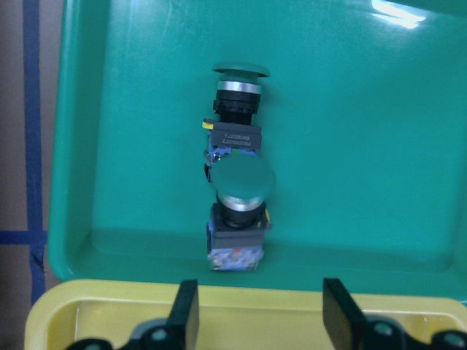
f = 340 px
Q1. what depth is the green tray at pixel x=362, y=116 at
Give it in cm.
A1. 26.0

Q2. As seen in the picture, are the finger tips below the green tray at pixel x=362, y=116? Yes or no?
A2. Yes.

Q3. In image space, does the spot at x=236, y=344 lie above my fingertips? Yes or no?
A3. No.

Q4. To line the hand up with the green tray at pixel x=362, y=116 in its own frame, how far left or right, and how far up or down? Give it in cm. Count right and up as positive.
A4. [8.5, 9.1]

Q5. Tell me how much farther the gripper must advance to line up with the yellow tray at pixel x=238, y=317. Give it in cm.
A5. 10.0

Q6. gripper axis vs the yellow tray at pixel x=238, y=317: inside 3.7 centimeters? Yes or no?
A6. No.

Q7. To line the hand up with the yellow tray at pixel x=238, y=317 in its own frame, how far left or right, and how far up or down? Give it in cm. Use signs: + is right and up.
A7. [-0.9, -6.6]

